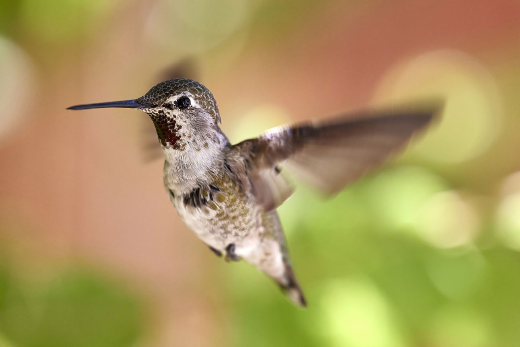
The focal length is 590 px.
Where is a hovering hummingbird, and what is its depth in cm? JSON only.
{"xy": [255, 169], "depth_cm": 14.7}
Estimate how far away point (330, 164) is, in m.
0.142
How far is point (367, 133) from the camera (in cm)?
12.9
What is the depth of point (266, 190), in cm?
15.1
